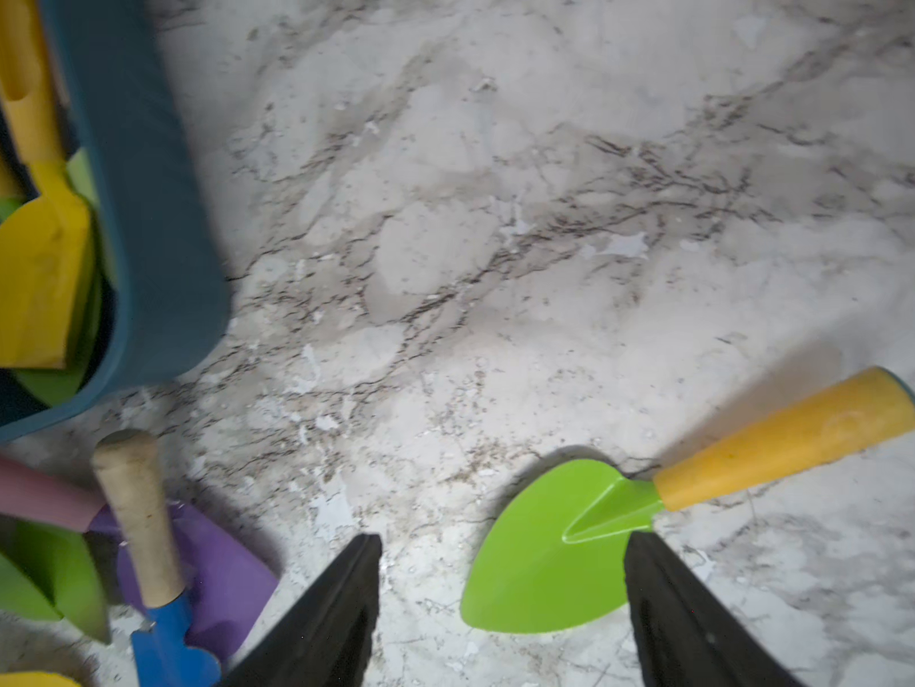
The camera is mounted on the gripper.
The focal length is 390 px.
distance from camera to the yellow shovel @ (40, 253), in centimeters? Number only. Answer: 19.9
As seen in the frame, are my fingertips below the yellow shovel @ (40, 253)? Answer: yes
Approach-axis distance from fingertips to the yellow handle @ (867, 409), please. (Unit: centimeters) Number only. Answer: 6.2
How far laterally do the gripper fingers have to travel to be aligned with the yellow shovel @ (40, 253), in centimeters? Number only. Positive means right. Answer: -23.7
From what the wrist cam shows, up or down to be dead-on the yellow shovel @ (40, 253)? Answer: up
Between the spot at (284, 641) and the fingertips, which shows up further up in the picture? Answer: the fingertips
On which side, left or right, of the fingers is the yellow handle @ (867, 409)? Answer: right
